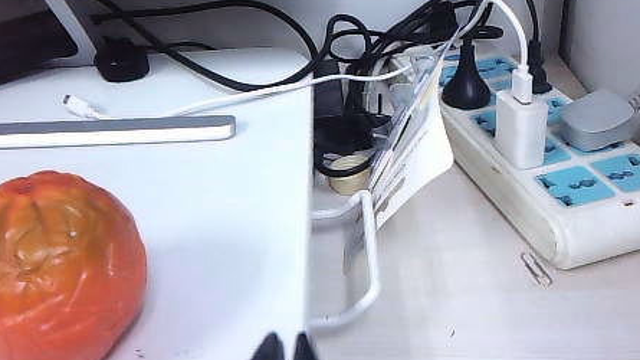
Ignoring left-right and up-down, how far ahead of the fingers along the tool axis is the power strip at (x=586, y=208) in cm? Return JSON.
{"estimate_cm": 22.1}
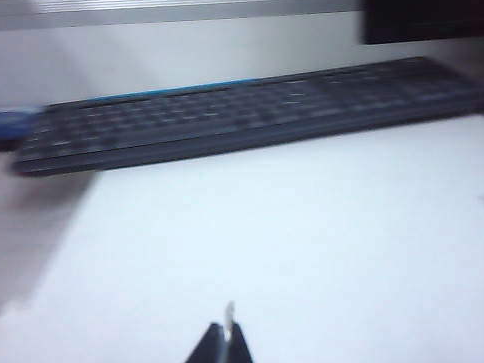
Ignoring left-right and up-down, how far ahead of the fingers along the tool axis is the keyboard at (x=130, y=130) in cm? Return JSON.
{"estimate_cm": 29.8}
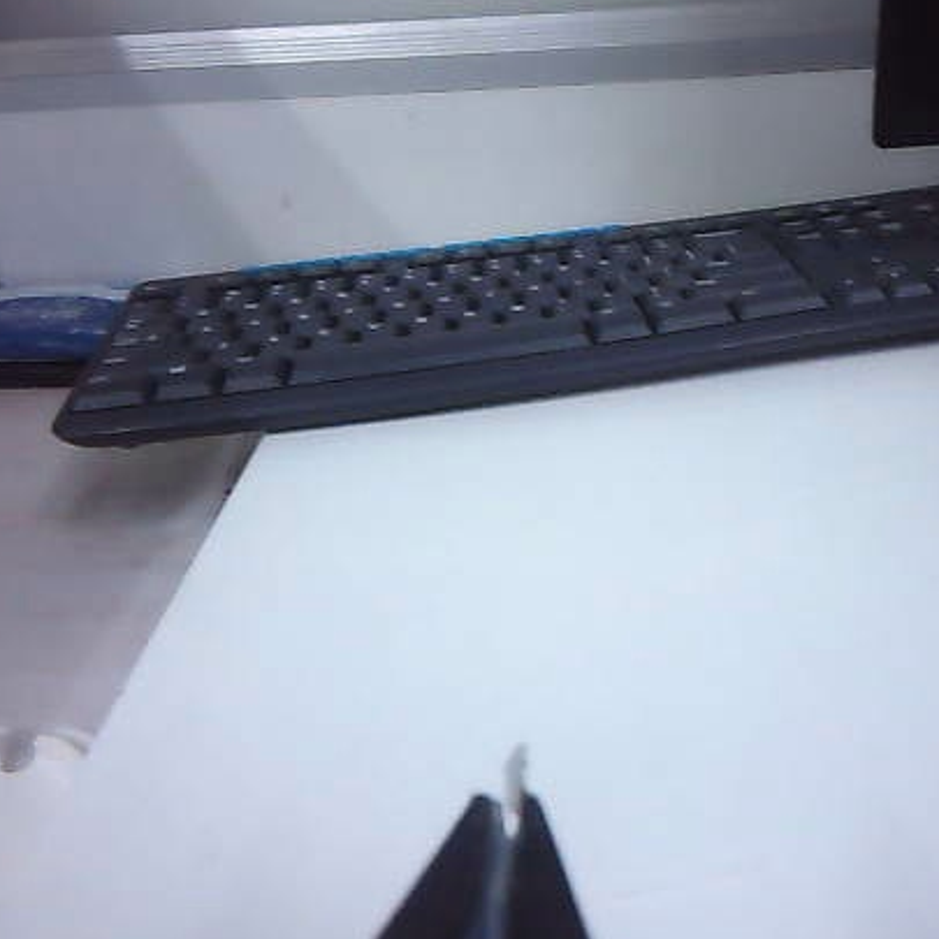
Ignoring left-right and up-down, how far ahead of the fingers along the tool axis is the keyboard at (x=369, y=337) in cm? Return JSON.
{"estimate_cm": 30.5}
